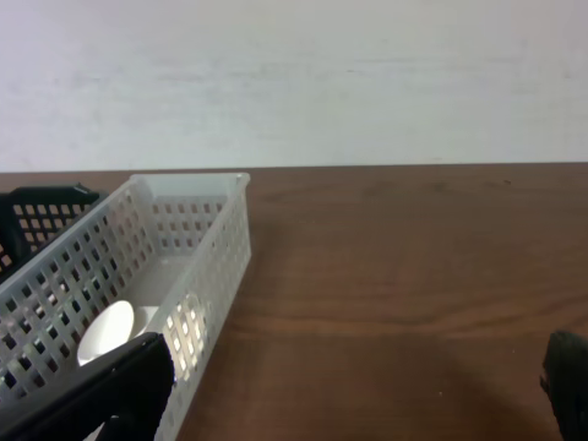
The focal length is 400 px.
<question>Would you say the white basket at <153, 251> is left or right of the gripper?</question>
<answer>I'd say left.</answer>
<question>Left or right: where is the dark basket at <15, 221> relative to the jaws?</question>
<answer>My answer: left.</answer>
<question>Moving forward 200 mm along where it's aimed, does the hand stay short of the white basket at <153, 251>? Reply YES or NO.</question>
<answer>YES</answer>
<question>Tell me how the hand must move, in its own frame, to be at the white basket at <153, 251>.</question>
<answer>The gripper should go 21.2 cm left, 13.6 cm down and 29.6 cm forward.</answer>
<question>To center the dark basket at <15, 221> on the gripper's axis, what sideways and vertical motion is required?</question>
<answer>The alignment correction needed for the dark basket at <15, 221> in the gripper's own frame is 31.8 cm left and 8.5 cm down.</answer>
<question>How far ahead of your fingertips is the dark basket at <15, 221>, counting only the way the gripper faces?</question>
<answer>About 26.3 cm along the axis.</answer>
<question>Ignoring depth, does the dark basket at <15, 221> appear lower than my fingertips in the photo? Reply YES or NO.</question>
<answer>NO.</answer>
